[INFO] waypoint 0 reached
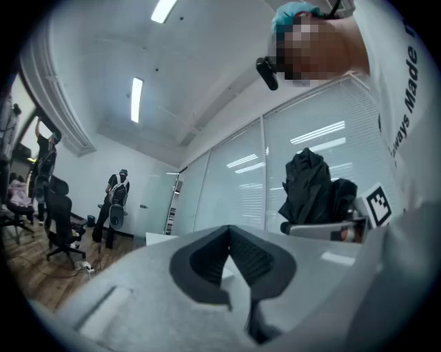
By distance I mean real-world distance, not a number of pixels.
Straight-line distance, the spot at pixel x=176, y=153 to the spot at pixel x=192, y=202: 251 cm.
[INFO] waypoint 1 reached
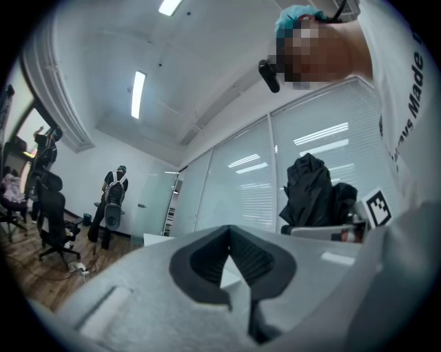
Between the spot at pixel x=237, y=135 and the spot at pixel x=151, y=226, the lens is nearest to the spot at pixel x=237, y=135.
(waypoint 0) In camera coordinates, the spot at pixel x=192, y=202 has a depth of 204 cm.
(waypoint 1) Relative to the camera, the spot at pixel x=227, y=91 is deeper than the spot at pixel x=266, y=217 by 110 cm.
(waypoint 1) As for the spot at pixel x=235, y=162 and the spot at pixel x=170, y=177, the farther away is the spot at pixel x=170, y=177.
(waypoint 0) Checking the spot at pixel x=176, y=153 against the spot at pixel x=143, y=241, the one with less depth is the spot at pixel x=143, y=241.
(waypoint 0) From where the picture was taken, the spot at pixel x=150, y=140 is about 328 cm away.
